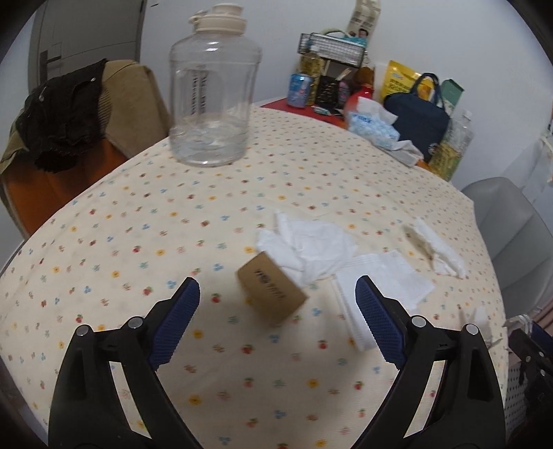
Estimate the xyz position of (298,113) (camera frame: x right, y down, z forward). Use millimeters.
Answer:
(64, -318, 569)

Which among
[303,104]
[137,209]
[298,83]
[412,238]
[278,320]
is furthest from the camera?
[303,104]

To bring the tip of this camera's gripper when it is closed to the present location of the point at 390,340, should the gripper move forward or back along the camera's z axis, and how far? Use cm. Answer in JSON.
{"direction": "back", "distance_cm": 6.4}

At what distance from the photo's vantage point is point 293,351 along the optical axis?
131 millimetres

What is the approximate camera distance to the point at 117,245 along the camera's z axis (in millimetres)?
160

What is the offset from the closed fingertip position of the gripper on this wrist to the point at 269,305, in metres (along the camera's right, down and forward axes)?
(-0.004, 0.017, -0.005)

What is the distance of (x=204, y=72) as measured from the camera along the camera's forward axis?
0.190 m

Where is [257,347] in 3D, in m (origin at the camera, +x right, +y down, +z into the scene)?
(-0.013, 0.089, 0.130)

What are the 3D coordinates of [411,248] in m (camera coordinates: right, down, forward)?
(0.174, 0.035, 0.232)

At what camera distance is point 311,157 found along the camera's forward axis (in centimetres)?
34.8

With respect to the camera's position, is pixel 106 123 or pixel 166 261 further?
pixel 106 123

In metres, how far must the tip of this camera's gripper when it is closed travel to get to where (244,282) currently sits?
0.021

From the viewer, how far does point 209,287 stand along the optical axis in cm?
15.6

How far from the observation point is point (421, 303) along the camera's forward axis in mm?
175

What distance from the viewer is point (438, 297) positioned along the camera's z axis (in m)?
0.183

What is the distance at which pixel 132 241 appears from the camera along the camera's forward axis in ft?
0.548

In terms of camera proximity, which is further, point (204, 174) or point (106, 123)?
point (106, 123)

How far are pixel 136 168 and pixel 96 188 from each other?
6.7cm

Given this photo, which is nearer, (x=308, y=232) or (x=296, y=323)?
(x=296, y=323)

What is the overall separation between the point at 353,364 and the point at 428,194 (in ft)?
1.274

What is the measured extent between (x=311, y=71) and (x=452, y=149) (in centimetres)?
51.6

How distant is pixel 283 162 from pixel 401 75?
658 millimetres

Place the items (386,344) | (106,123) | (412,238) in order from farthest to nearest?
(106,123)
(412,238)
(386,344)

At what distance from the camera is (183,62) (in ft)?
0.581

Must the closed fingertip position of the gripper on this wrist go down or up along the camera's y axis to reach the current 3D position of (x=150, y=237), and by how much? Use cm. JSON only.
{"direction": "up", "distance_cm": 2.0}

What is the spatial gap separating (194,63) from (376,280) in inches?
11.96

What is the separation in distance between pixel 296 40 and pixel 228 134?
82.8 centimetres
